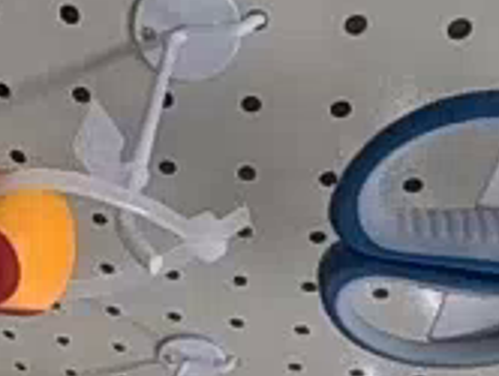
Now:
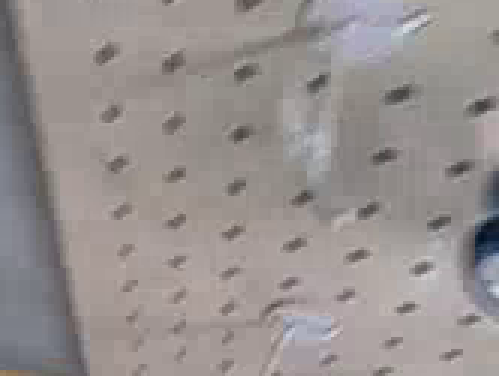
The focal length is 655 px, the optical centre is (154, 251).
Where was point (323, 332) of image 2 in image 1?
[219, 365]
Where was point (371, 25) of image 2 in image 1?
[201, 33]
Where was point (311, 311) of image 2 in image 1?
[203, 343]
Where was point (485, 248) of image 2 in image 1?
[338, 277]
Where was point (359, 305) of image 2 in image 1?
[252, 331]
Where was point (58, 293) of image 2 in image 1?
out of view
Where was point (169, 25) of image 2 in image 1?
out of view
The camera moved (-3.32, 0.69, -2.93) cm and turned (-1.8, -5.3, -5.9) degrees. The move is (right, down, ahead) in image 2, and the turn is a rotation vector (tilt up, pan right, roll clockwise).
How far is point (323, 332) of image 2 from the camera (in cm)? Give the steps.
Match in image 1: (219, 365)
Lens distortion: small
Corrected for the turn = (219, 365) rotated by (1.8, 5.3, 5.9) degrees = (269, 354)
Disparity in x = 269 - 323 = -54 px
Pixels from centre = 269 - 154 = 115 px
Depth = (focal length · move right - pixels from centre · move ahead) / disparity = (655 · (-3.32) - 115 · (-2.93)) / (-54) = (-2174.6 - (-336.95)) / (-54) = -1837.65 / (-54) = 34.0 cm
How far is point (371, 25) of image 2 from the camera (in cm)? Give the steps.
Match in image 1: (201, 33)
Lens distortion: small
Corrected for the turn = (201, 33) rotated by (1.8, 5.3, 5.9) degrees = (287, 16)
Disparity in x = 287 - 371 = -84 px
Pixels from centre = 287 - 154 = 133 px
Depth = (focal length · move right - pixels from centre · move ahead) / disparity = (655 · (-3.32) - 133 · (-2.93)) / (-84) = (-2174.6 - (-389.69)) / (-84) = -1784.91 / (-84) = 21.2 cm
